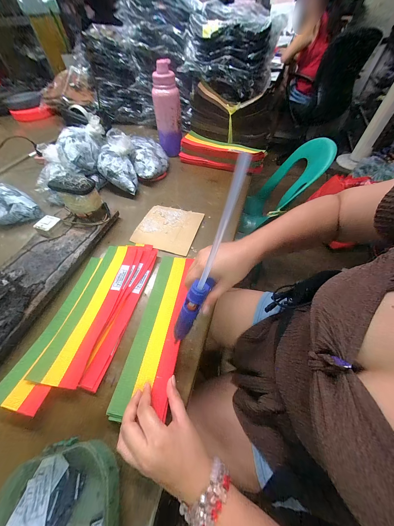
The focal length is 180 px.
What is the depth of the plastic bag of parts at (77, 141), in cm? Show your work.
Endpoints: (90, 115), (90, 175)
Real size ≈ 18.7 cm
Size in pixels = 175 - 115 = 60 px
Depth = focal length × real size / size in pixels = 180 × 18.7 / 60 = 56.1 cm
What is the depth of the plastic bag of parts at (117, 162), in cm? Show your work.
Endpoints: (115, 128), (125, 192)
Real size ≈ 19.8 cm
Size in pixels = √((125 - 115)² + (192 - 128)²) = 65 px
Depth = focal length × real size / size in pixels = 180 × 19.8 / 65 = 54.8 cm
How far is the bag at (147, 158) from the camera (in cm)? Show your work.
Endpoints: (149, 137), (149, 181)
Real size ≈ 15.5 cm
Size in pixels = 181 - 137 = 44 px
Depth = focal length × real size / size in pixels = 180 × 15.5 / 44 = 63.4 cm
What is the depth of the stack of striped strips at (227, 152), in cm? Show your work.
Endpoints: (180, 145), (263, 166)
Real size ≈ 30.6 cm
Size in pixels = √((263 - 180)² + (166 - 145)²) = 86 px
Depth = focal length × real size / size in pixels = 180 × 30.6 / 86 = 64.0 cm
